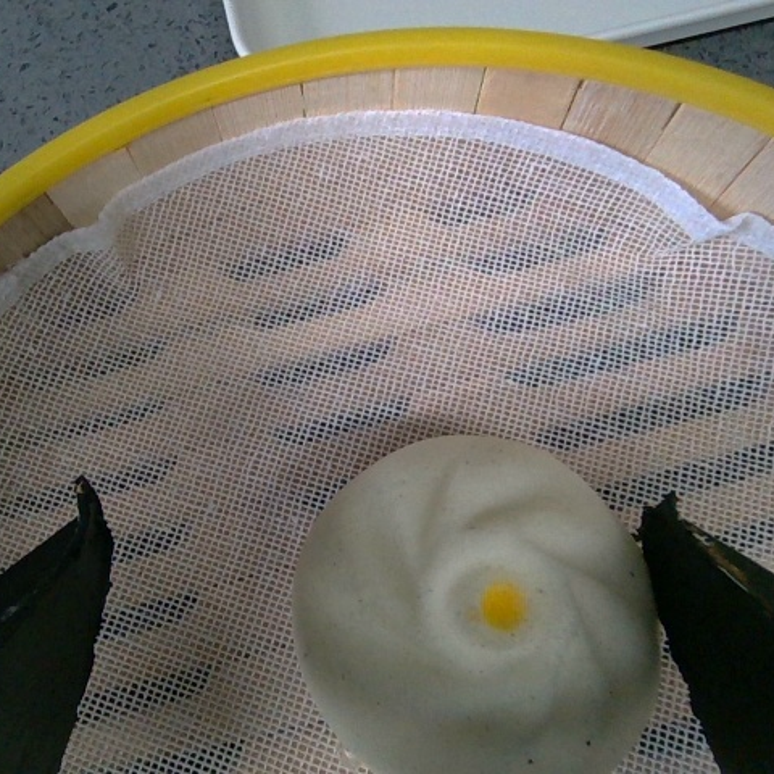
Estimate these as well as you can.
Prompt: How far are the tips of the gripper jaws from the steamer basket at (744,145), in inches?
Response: 3.6 inches

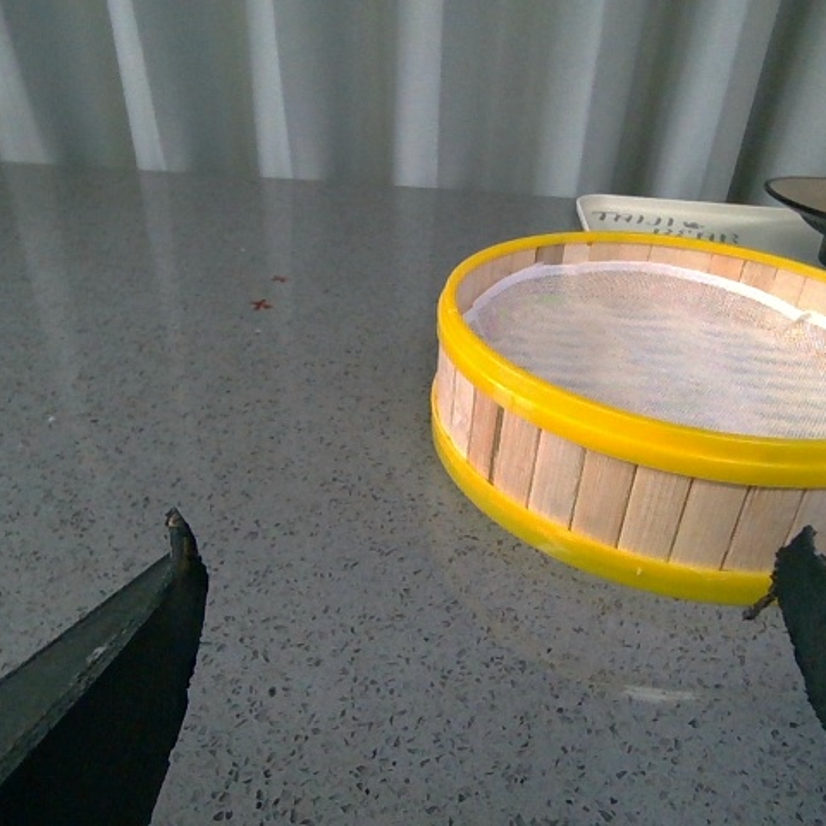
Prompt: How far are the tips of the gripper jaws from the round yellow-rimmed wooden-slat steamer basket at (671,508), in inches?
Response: 5.7 inches

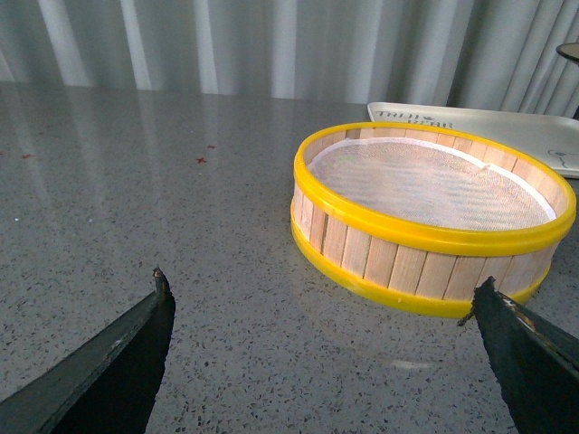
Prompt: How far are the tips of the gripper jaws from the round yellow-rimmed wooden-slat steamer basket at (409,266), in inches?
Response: 5.6 inches

